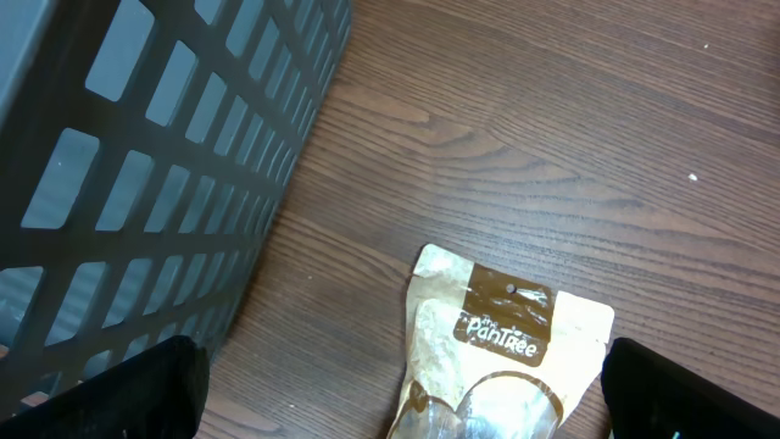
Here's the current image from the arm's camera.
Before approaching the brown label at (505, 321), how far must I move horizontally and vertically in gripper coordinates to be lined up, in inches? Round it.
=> The gripper should go 3 inches to the right and 5 inches down.
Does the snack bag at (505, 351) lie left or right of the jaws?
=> Right, as far as I can tell.
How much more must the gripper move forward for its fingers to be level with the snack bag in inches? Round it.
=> It's 6 inches.
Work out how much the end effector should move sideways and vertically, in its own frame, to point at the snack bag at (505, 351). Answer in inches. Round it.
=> To center the snack bag at (505, 351) on the tool axis, the gripper moves 3 inches to the right and 6 inches down.
